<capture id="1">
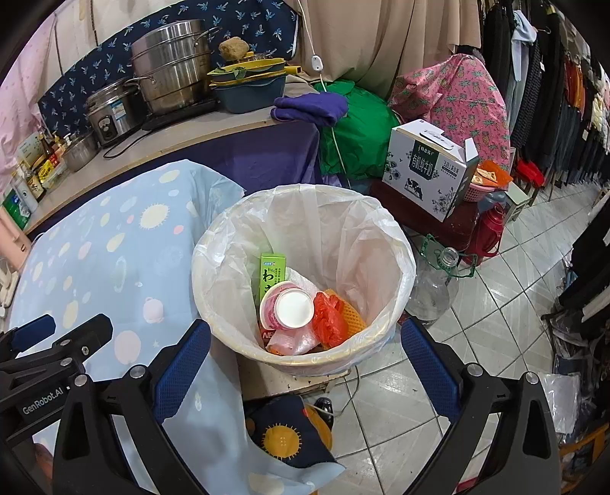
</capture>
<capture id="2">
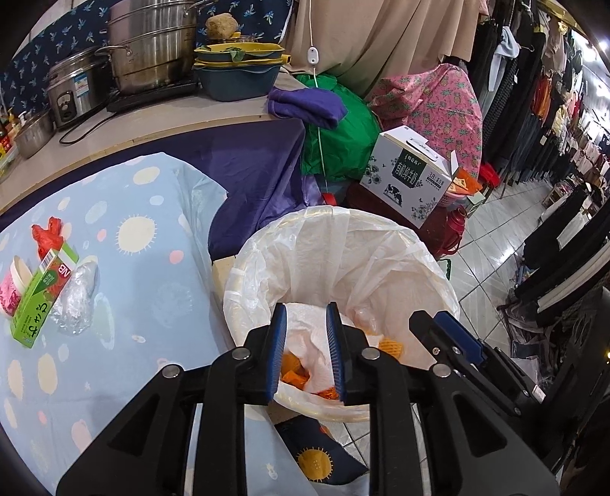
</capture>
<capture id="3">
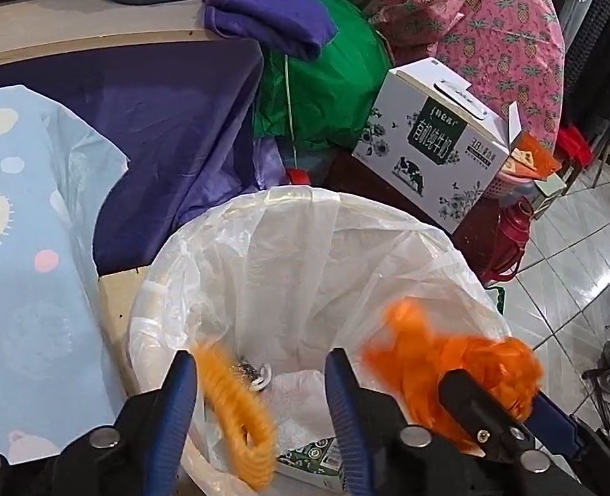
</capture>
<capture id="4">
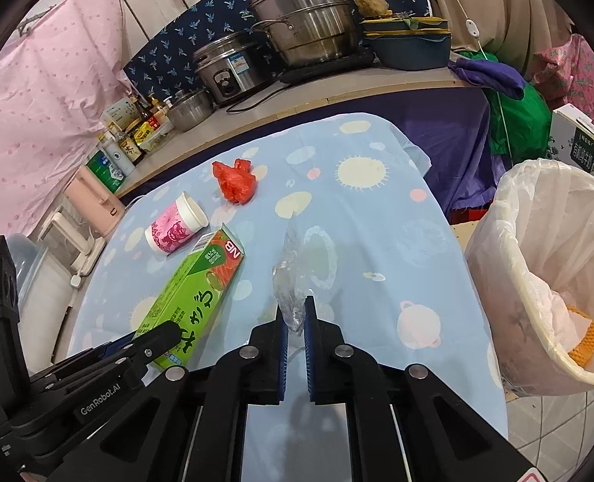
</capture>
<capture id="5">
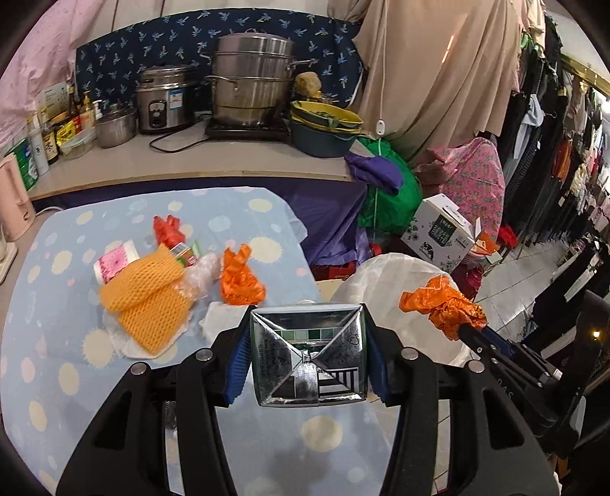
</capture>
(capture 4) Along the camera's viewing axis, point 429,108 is 46.9 centimetres out.
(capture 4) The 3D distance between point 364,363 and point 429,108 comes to 63.4 centimetres.
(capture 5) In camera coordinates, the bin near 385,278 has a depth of 46.0 centimetres.
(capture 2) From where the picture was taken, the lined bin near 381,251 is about 30.9 centimetres away.
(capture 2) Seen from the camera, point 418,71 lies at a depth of 70.9 centimetres.
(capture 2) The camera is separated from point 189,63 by 46.0 centimetres.
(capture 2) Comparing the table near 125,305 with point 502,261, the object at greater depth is point 502,261.
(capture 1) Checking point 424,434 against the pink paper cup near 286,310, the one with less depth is the pink paper cup near 286,310.
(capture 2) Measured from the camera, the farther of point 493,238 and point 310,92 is point 493,238.
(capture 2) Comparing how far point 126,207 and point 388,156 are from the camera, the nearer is point 126,207.
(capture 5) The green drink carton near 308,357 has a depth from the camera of 9.0 centimetres.
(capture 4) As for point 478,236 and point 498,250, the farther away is point 478,236.
